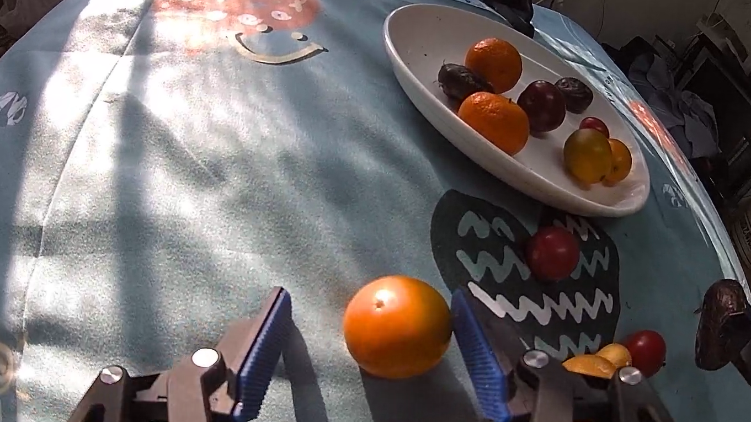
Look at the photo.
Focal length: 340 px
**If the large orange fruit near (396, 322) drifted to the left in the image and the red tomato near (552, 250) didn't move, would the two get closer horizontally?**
no

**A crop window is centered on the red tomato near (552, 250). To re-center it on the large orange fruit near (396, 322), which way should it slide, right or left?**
left

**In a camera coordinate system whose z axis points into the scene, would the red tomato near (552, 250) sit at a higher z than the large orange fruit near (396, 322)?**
yes

